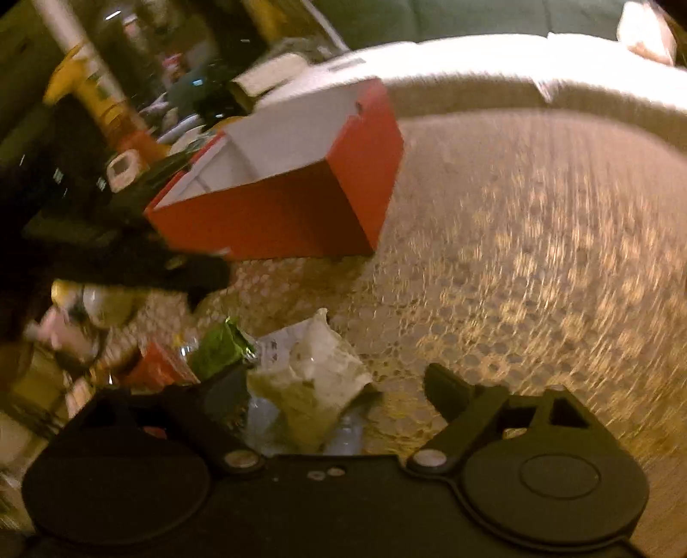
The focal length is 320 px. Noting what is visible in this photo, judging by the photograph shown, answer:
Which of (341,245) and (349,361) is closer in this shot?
(349,361)

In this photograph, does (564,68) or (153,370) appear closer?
(153,370)

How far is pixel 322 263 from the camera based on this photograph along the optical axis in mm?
329

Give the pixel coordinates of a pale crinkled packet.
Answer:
(314, 369)

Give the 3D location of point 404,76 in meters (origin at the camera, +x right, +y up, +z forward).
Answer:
(0.217, 0.689, 0.839)

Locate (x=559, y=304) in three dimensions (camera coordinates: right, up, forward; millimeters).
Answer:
(167, -9, 198)

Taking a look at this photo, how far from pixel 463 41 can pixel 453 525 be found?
1502 mm

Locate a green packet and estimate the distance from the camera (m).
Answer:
(219, 350), 0.263 m

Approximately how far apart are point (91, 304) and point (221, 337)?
1.026ft

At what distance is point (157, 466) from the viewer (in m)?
0.05

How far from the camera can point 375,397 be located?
0.721 feet

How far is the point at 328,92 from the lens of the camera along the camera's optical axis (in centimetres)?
37.2

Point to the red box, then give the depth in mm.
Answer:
(275, 215), 289 mm

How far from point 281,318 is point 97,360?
37.1 centimetres

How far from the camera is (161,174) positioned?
19.91 inches

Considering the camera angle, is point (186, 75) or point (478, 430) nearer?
point (478, 430)

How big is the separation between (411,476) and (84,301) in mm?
546

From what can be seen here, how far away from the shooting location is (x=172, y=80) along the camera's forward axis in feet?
9.05

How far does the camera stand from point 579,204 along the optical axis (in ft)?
0.78

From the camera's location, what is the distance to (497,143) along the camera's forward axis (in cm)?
34.2
